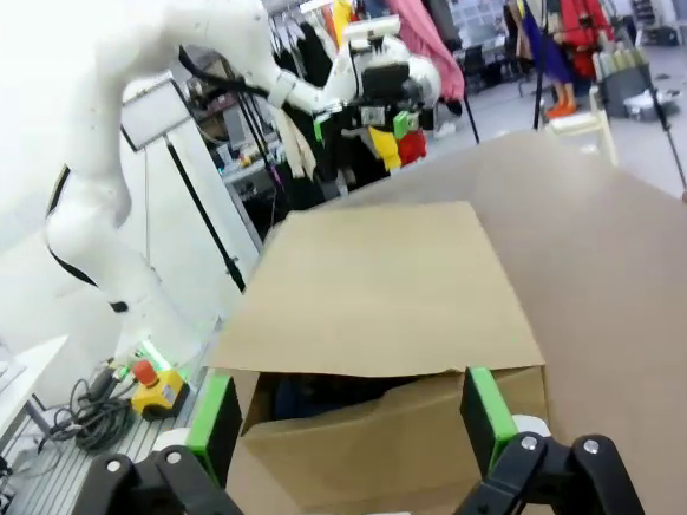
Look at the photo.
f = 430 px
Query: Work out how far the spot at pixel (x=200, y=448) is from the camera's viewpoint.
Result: about 0.103 m
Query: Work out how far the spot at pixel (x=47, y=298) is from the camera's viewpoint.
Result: about 1.914 m
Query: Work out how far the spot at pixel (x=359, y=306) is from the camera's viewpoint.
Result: about 0.286 m
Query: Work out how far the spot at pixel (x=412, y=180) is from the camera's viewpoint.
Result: about 0.813 m
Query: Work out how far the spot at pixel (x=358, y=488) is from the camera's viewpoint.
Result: about 0.239 m
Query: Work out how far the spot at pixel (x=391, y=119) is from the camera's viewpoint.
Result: about 0.511 m
